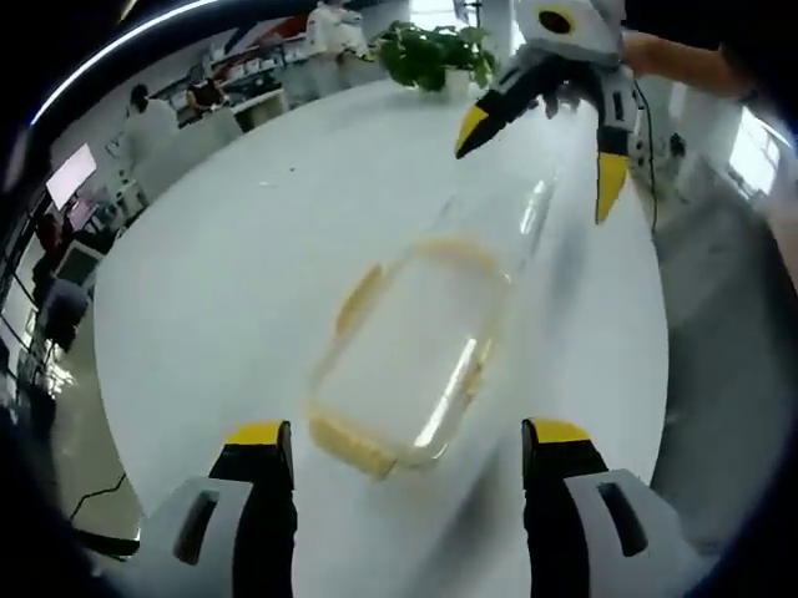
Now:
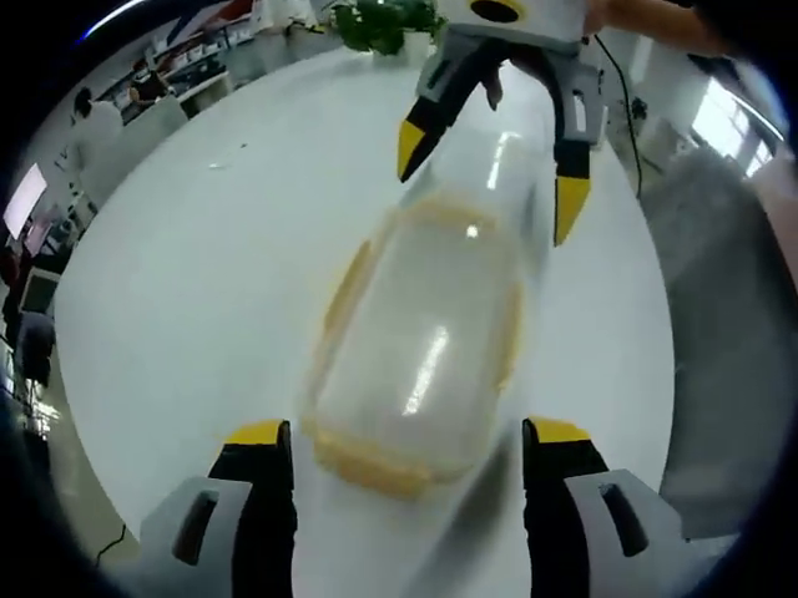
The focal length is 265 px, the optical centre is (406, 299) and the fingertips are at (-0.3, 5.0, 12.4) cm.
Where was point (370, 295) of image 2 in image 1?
[378, 315]
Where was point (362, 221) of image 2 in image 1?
[389, 245]
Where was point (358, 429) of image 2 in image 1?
[348, 412]
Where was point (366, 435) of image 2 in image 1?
[352, 417]
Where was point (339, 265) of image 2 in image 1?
[356, 285]
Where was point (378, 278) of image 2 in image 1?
[387, 301]
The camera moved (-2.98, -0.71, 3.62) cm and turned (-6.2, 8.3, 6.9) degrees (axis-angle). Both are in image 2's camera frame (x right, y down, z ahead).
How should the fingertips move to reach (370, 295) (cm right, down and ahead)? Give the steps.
Same point in image 1: (378, 315)
Lens distortion: small
With the camera's turn undone = (378, 315) rotated by (6.2, -8.3, -6.9) degrees = (339, 292)
Parallax in x = 339 - 370 = -31 px
Pixels from centre = 339 - 406 = -67 px
Depth = (focal length * move right - pixels from centre * move ahead) / parallax = (265 * (-2.98) - (-67) * 3.62) / (-31) = (-789.7 - (-242.54)) / (-31) = -547.16 / (-31) = 17.7 cm
Right of the camera = (x - centre x) * depth / focal length = (370 - 406) * 17.7 / 265 = -2.4 cm
Down from the camera = (y - centre y) * depth / focal length = (295 - 299) * 17.7 / 265 = -0.3 cm
Offset = (right, down, depth) - fingertips = (-2.4, -0.3, 17.7) - (-0.3, 5.0, 12.4) = (-2.1, -5.3, 5.3) cm
Would the fingertips close on that exact spot? no
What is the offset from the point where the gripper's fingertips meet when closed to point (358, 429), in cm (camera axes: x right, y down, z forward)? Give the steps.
Same point in image 1: (348, 412)
Lens distortion: small
With the camera's turn undone = (348, 412) rotated by (6.2, -8.3, -6.9) degrees = (322, 391)
Parallax in y = 391 - 429 = -38 px
Pixels from centre = 391 - 299 = 92 px
Depth = (focal length * move down - pixels from centre * move ahead) / parallax = (265 * (-0.71) - 92 * 3.62) / (-38) = (-188.15 - 333.04) / (-38) = -521.19 / (-38) = 13.7 cm
Right of the camera ~ -2.8 cm
Down from the camera ~ 7.5 cm
Offset = (right, down, depth) - fingertips = (-2.8, 7.5, 13.7) - (-0.3, 5.0, 12.4) = (-2.5, 2.5, 1.3) cm
Would the fingertips close on that exact spot? no
